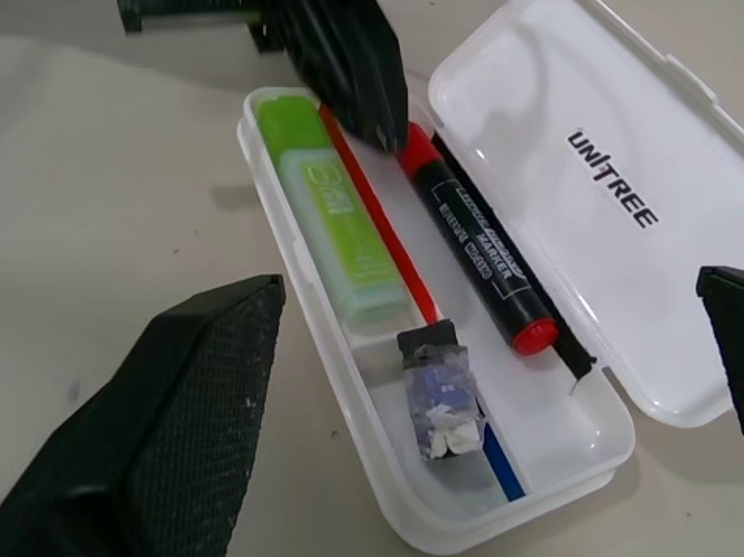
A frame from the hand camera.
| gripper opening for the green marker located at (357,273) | 1 inch. |
